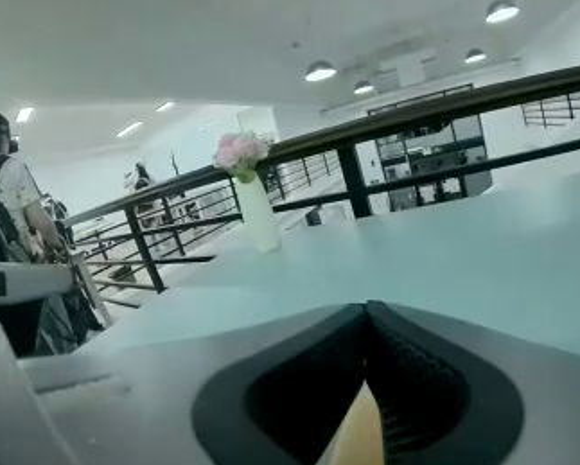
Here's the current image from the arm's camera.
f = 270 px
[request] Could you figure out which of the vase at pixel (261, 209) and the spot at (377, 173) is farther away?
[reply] The spot at (377, 173).
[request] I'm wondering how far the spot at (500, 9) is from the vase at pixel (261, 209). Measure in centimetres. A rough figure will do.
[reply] About 426 cm.
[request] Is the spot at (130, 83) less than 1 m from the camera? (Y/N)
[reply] N.
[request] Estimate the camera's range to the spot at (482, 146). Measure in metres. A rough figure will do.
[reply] About 6.17 m.
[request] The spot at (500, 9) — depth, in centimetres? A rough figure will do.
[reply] About 216 cm.
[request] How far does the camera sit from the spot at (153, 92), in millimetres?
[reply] About 3212 mm.
